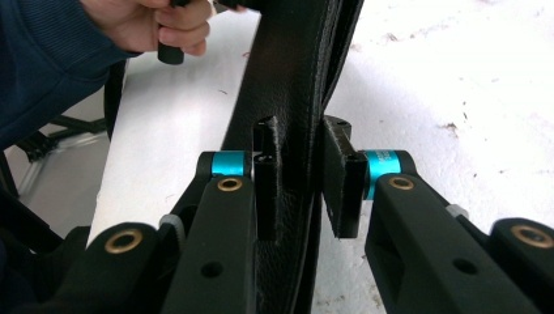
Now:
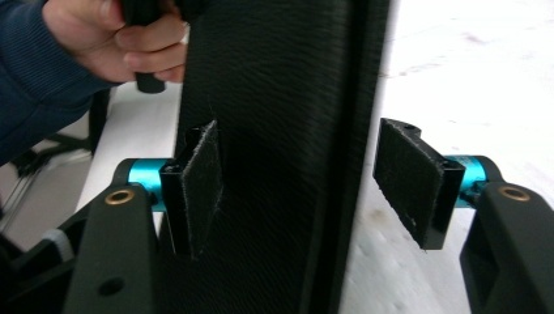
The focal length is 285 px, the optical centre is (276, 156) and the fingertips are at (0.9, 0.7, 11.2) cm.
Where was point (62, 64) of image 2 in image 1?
[88, 34]
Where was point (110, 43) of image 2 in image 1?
[136, 16]
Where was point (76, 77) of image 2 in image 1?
[100, 47]
